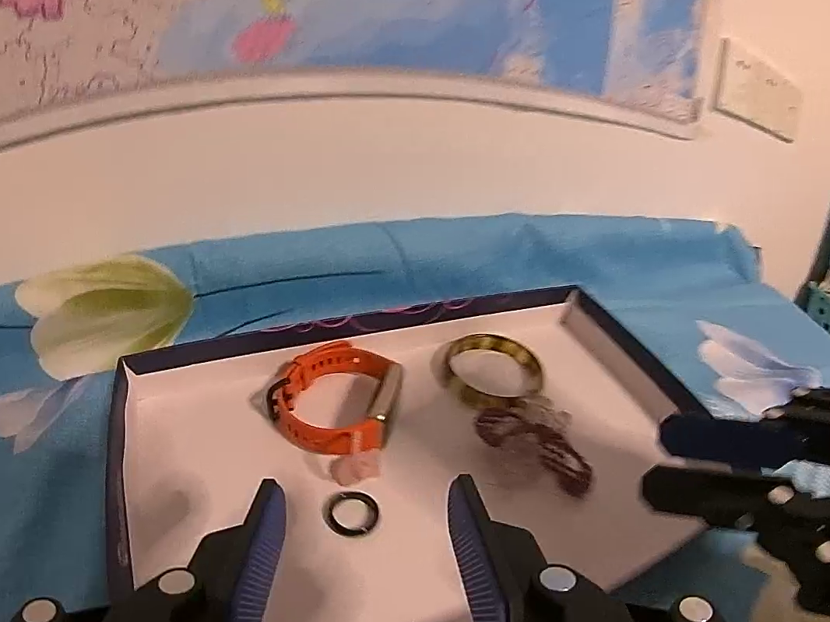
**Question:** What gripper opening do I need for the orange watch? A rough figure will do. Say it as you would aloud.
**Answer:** Six centimetres.

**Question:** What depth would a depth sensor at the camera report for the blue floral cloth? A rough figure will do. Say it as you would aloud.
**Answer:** Twenty centimetres.

